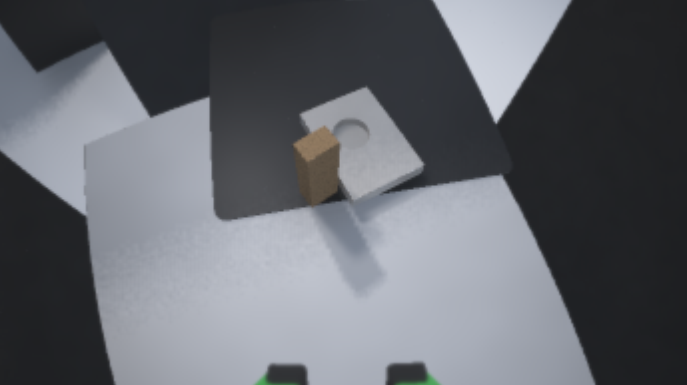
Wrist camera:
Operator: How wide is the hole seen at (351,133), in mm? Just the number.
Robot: 47
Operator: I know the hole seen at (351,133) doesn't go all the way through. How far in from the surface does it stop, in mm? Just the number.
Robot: 13
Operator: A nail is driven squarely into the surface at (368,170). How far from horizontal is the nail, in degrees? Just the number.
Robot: 90
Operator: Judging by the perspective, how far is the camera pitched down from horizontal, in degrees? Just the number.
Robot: 65
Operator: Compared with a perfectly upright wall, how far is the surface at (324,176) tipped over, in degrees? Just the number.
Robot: 0
